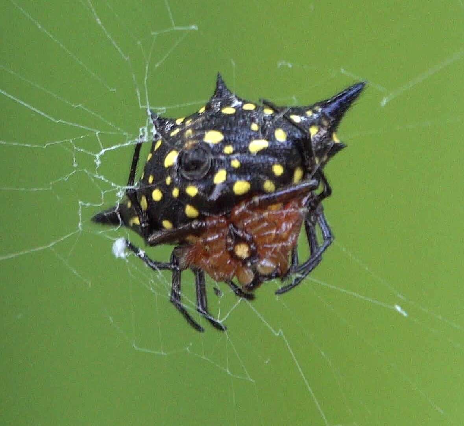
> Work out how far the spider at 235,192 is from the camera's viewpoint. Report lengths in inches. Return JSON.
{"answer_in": 1.3}
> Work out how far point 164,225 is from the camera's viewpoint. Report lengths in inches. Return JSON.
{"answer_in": 1.4}
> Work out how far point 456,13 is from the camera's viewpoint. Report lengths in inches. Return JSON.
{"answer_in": 1.8}
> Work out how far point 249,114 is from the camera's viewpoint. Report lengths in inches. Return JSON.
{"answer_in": 1.3}
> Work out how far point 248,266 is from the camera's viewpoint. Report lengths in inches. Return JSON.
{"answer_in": 1.4}
